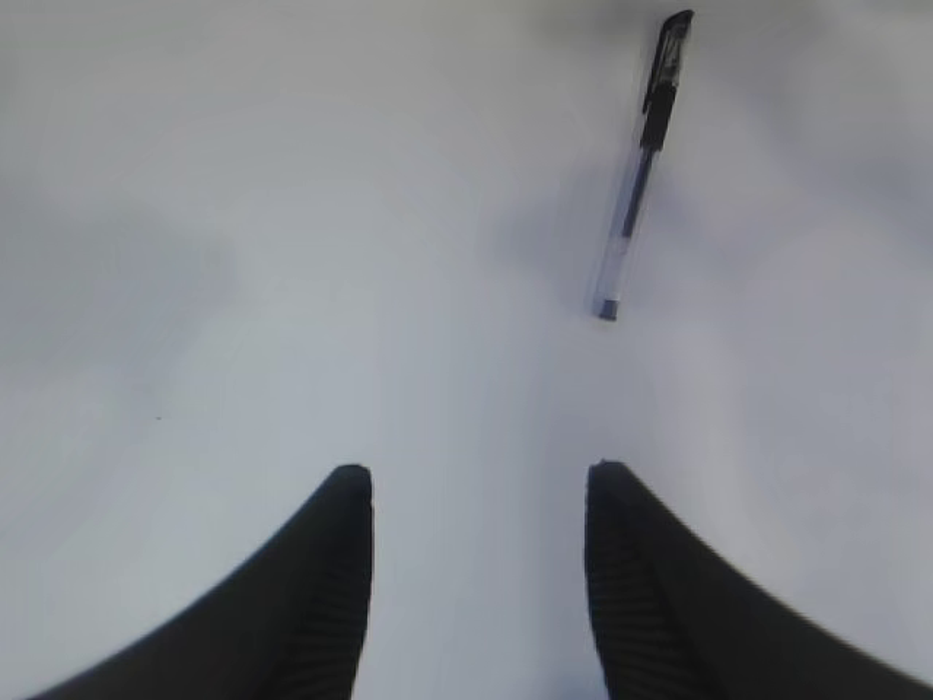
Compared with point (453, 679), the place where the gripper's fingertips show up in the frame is higher.
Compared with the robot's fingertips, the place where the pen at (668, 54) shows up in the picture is higher.
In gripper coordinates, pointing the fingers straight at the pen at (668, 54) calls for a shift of 9.0 cm right and 7.0 cm up.
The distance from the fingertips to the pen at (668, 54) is 28.2 cm.
